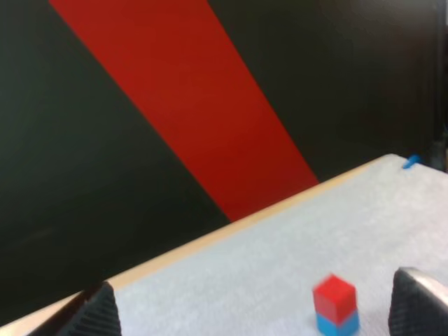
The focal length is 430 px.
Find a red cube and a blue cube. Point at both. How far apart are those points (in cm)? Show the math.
Red cube: pixel (334, 295), depth: about 52.7 cm
Blue cube: pixel (348, 325), depth: about 54.9 cm
Gap across the image: about 4.9 cm
Depth gap = 54.9 - 52.7 = 2.2 cm
Total distance = sqrt(gap across the image^2 + depth gap^2) = sqrt(4.9^2 + 2.2^2) = 5.4 cm
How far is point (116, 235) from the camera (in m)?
1.098
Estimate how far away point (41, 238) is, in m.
1.015
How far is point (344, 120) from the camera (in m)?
1.277
